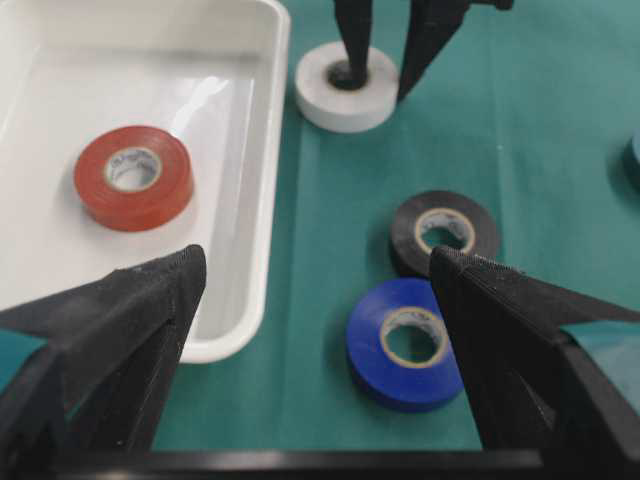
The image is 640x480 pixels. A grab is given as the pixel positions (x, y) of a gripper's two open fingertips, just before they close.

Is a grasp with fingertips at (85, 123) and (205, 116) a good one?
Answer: No

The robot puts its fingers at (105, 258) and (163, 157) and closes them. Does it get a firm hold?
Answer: No

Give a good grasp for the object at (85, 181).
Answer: [[70, 205], [203, 165]]

